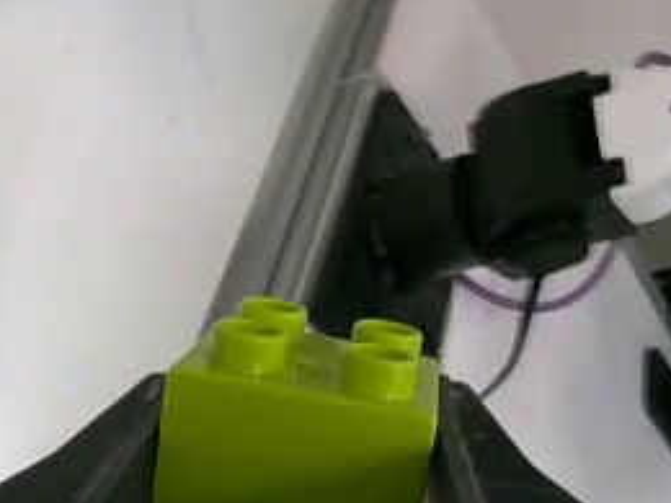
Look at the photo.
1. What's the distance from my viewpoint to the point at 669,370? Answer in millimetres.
969
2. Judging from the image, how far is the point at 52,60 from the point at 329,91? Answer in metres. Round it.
0.21
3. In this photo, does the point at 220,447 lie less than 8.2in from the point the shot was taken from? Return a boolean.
true
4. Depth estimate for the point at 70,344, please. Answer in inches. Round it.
15
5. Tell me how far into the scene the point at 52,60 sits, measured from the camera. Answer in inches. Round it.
16
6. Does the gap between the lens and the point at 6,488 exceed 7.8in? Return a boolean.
false
